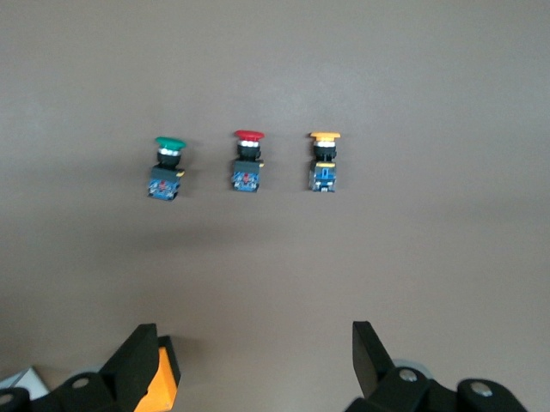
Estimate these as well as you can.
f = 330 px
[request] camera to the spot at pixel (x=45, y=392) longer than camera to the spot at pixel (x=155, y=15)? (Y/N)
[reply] Y
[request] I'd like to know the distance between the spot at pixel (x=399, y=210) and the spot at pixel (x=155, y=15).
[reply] 0.414 meters
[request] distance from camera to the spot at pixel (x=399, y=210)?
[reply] 0.485 meters
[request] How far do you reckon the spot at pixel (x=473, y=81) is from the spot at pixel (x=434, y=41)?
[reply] 0.078 meters
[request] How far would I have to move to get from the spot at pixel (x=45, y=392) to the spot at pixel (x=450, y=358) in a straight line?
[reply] 0.642 meters
